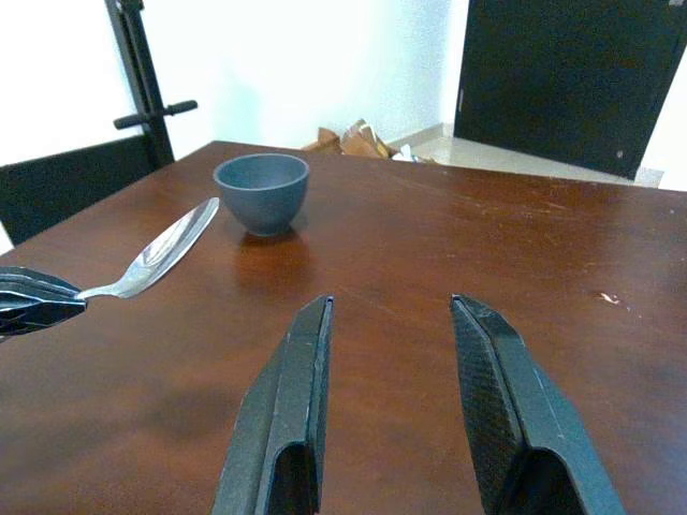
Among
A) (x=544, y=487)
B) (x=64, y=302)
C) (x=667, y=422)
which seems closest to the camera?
(x=544, y=487)

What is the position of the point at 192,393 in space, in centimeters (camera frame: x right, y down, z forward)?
(-9.3, 8.6, 26.3)

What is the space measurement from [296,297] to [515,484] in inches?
11.00

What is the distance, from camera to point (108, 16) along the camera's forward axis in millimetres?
1056

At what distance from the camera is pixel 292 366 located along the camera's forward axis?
76mm

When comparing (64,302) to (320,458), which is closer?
(320,458)

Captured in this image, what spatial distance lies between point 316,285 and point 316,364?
277 mm

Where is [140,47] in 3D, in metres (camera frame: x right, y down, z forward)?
(-0.523, -0.523, 1.099)

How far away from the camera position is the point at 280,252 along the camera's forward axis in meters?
0.398

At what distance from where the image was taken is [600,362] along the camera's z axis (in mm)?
275

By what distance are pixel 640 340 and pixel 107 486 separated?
331 mm

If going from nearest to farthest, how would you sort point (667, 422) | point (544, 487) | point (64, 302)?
point (544, 487) < point (64, 302) < point (667, 422)

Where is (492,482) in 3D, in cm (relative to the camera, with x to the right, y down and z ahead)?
(2.5, 3.9, 7.4)

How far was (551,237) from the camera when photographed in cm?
40.9

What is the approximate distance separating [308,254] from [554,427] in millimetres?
334

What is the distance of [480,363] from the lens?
0.273 ft

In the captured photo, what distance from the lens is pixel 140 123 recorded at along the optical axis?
1.202 m

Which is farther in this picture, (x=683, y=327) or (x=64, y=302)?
(x=683, y=327)

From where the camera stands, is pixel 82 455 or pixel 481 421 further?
pixel 82 455

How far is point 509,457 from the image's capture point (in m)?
0.067

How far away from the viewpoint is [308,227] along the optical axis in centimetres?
43.4

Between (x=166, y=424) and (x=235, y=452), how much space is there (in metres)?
0.208
